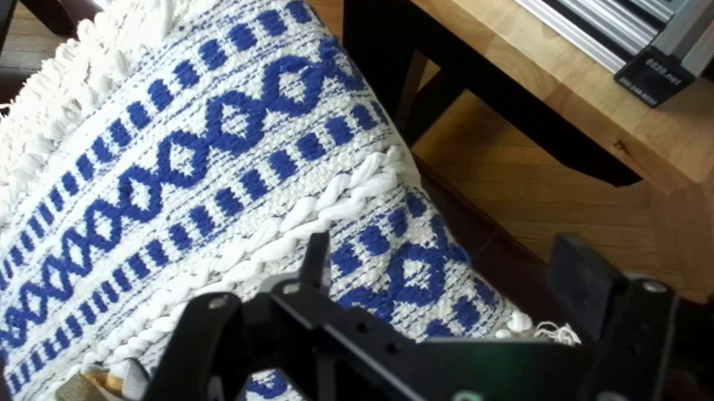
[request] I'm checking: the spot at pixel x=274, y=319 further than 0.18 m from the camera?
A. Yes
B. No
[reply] B.
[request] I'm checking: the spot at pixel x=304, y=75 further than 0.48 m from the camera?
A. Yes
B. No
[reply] B.
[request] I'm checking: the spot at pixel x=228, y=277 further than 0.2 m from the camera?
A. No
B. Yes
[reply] B.
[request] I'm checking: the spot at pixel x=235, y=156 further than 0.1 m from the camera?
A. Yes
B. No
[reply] A.
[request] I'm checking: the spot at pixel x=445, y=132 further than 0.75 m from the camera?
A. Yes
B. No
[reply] A.
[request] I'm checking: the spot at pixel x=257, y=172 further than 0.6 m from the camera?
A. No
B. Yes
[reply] A.
